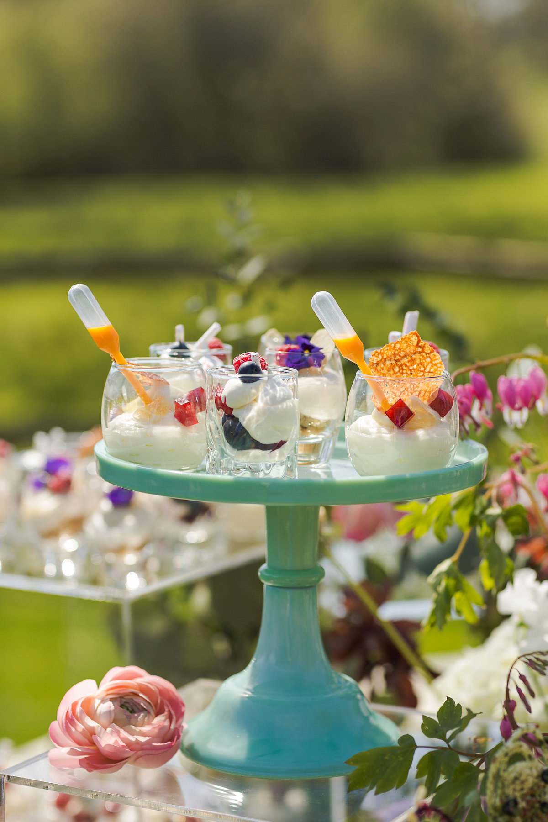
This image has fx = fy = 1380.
Width-wise, the white cream dessert seen at (402, 412) comes in at 6.8 cm.
A gripper closing on the plastic pipette seen at (102, 330) needs an opening of about 1.6 cm.
As for the green foliage sprig seen at (489, 547) and the cake stand round top plate, the farther away is the green foliage sprig.
Measured along its longest side, the plastic pipette seen at (102, 330) is about 9.1 cm.
